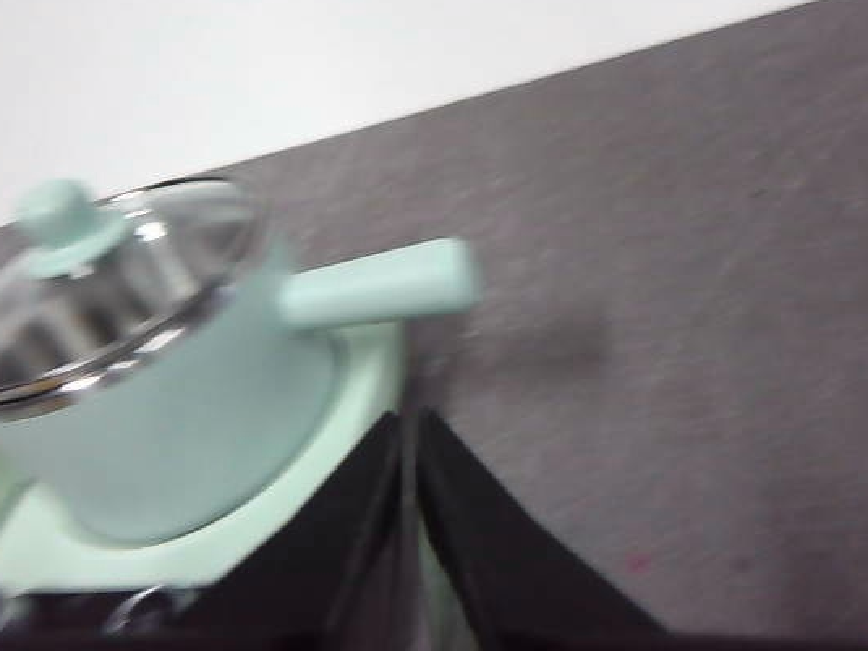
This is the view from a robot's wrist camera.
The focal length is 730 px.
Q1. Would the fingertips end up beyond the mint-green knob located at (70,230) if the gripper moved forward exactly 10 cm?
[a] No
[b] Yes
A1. [a]

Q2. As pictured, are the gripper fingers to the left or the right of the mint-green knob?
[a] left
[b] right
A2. [b]

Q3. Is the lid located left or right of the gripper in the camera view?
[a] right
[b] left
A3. [b]

